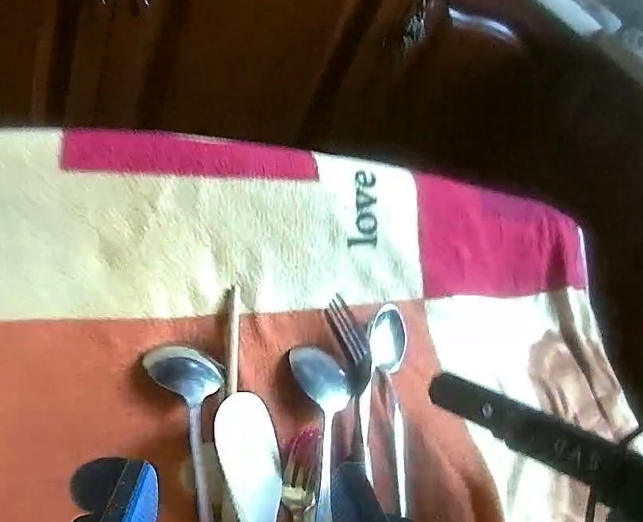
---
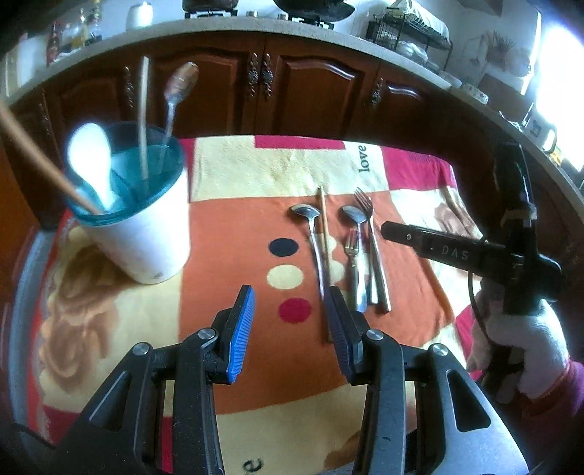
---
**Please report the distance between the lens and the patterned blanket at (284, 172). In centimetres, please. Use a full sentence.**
The patterned blanket at (284, 172) sits 34.2 cm from the camera.

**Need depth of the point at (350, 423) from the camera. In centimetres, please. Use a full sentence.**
The z-distance from the camera to the point at (350, 423) is 15.4 cm.

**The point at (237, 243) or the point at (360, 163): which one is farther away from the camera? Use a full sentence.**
Comparing the point at (237, 243) with the point at (360, 163), the object at greater depth is the point at (360, 163).

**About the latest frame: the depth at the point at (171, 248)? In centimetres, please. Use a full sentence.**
Seen from the camera, the point at (171, 248) lies at a depth of 19.5 cm.

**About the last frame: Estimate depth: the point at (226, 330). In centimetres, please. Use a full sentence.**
The point at (226, 330) sits 8.2 cm from the camera.

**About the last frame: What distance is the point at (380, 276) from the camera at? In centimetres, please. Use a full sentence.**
Seen from the camera, the point at (380, 276) lies at a depth of 26.4 cm.

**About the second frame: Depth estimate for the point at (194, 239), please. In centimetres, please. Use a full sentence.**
The depth at the point at (194, 239) is 26.1 cm.

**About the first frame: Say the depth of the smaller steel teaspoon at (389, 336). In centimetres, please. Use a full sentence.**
From the lens, the smaller steel teaspoon at (389, 336) is about 31.3 cm away.

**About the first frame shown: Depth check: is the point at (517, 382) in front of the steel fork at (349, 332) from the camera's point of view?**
No

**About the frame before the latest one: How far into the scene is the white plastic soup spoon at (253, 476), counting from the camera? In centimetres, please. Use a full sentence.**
The white plastic soup spoon at (253, 476) sits 19.7 cm from the camera.

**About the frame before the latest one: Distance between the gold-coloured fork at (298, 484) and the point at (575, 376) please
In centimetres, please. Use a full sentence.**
From the gold-coloured fork at (298, 484) to the point at (575, 376) it is 30.0 cm.

